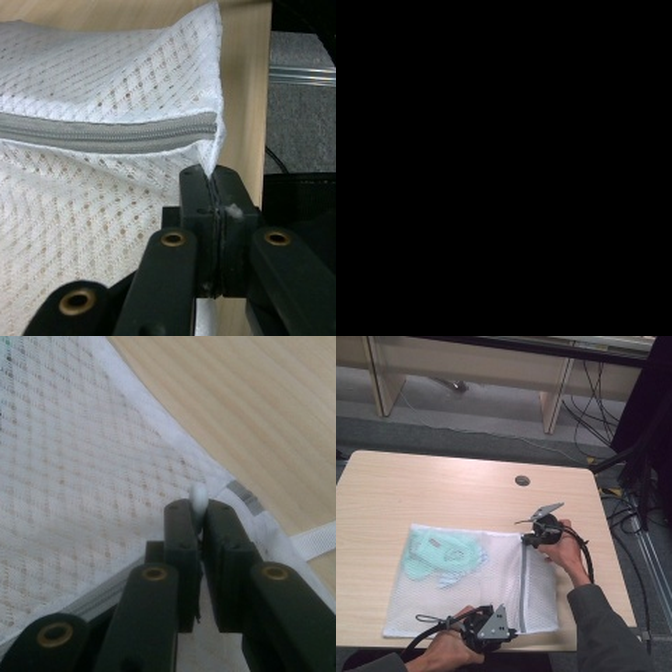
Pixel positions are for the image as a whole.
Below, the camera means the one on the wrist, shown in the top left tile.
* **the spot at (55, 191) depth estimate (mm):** 137
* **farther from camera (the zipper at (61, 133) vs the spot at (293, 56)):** spot at (293, 56)
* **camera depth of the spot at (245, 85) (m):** 0.177
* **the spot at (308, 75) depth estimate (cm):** 99.1
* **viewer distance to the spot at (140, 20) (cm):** 22.9
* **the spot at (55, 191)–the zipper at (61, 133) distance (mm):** 29
